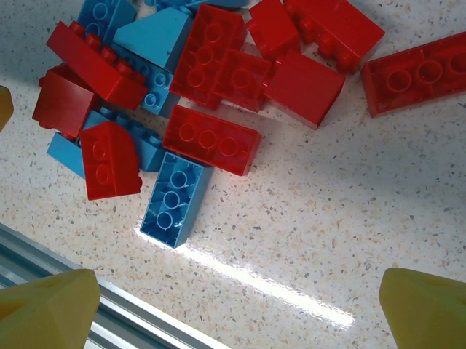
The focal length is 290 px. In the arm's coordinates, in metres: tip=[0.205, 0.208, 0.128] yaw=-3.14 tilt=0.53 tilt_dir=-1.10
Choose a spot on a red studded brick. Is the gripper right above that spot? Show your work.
Red studded brick: pixel (211, 139)
Spot straight below the gripper: (279, 225)
Error right in the image ≈ -0.044 m
Error up in the image ≈ 0.061 m
Image right, in the arm's axes = (cos(yaw), sin(yaw)) = (cos(-3.14), sin(-3.14)) = (-1.000, -0.002)
Image up, in the arm's axes = (-sin(yaw), cos(yaw)) = (0.002, -1.000)
Move = error right × image right + error up × image up = -0.044 × (-1.000, -0.002) + 0.061 × (0.002, -1.000) = (0.044, -0.061) m
Goal = tip + move = (0.205, 0.208) + (0.044, -0.061) = (0.249, 0.147) m
Distance to move = √(0.044² + (-0.061)²) = 0.075 m
Lined up (within 0.02 m)? 0.075 ≥ 0.02, so no
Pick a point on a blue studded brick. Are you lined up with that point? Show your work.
Blue studded brick: pixel (173, 199)
Spot straight below the gripper: (279, 225)
Error right in the image ≈ -0.076 m
Error up in the image ≈ 0.019 m
Image right, in the arm's axes = (cos(yaw), sin(yaw)) = (cos(-3.14), sin(-3.14)) = (-1.000, -0.002)
Image up, in the arm's axes = (-sin(yaw), cos(yaw)) = (0.002, -1.000)
Move = error right × image right + error up × image up = -0.076 × (-1.000, -0.002) + 0.019 × (0.002, -1.000) = (0.076, -0.019) m
Goal = tip + move = (0.205, 0.208) + (0.076, -0.019) = (0.281, 0.189) m
Distance to move = √(0.076² + (-0.019)²) = 0.078 m
Lined up (within 0.02 m)? 0.078 ≥ 0.02, so no
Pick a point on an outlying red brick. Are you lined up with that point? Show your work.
Outlying red brick: pixel (419, 73)
Spot straight below the gripper: (279, 225)
Error right in the image ≈ 0.084 m
Error up in the image ≈ 0.095 m
Image right, in the arm's axes = (cos(yaw), sin(yaw)) = (cos(-3.14), sin(-3.14)) = (-1.000, -0.002)
Image up, in the arm's axes = (-sin(yaw), cos(yaw)) = (0.002, -1.000)
Move = error right × image right + error up × image up = 0.084 × (-1.000, -0.002) + 0.095 × (0.002, -1.000) = (-0.084, -0.095) m
Goal = tip + move = (0.205, 0.208) + (-0.084, -0.095) = (0.121, 0.113) m
Distance to move = √((-0.084)² + (-0.095)²) = 0.127 m
Lined up (within 0.02 m)? 0.127 ≥ 0.02, so no
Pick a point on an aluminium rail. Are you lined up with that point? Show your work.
Aluminium rail: pixel (108, 313)
Spot straight below the gripper: (279, 225)
Error right in the image ≈ -0.157 m
Error up in the image ≈ -0.088 m
Image right, in the arm's axes = (cos(yaw), sin(yaw)) = (cos(-3.14), sin(-3.14)) = (-1.000, -0.002)
Image up, in the arm's axes = (-sin(yaw), cos(yaw)) = (0.002, -1.000)
Move = error right × image right + error up × image up = -0.157 × (-1.000, -0.002) + (-0.088) × (0.002, -1.000) = (0.157, 0.088) m
Goal = tip + move = (0.205, 0.208) + (0.157, 0.088) = (0.362, 0.296) m
Distance to move = √(0.157² + 0.088²) = 0.180 m
Lined up (within 0.02 m)? 0.180 ≥ 0.02, so no
